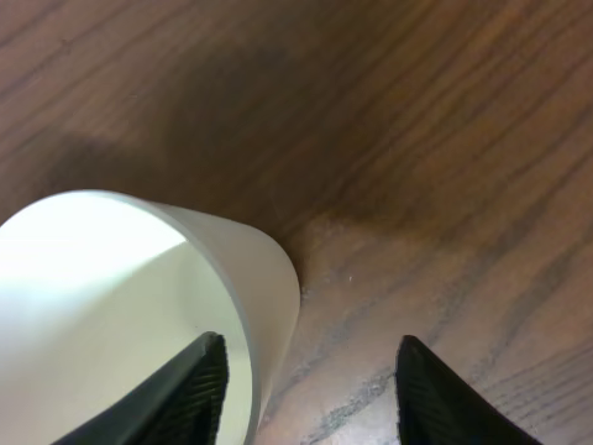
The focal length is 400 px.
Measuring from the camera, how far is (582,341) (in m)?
0.140

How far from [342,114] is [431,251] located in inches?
2.50

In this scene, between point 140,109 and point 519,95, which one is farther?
point 140,109

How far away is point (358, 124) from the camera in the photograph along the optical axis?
0.514 ft

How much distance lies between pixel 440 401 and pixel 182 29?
0.568ft

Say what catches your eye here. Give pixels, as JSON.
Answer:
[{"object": "cream cup", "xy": [100, 297]}]

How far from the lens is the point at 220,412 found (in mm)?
95

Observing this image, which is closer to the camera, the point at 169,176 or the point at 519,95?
the point at 519,95

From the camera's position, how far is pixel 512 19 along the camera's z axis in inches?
5.61

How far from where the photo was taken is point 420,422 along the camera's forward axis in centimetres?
7.0

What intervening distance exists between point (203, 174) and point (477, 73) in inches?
4.56

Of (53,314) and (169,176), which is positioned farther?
(169,176)

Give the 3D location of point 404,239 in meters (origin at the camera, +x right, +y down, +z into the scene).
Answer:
(0.042, 0.006, 0.154)

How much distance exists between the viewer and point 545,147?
0.141 m

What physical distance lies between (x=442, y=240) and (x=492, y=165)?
0.108 feet

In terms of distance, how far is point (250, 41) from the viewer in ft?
0.547

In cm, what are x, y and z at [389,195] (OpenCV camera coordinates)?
(3.6, -1.0, 15.5)

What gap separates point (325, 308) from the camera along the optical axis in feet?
0.531
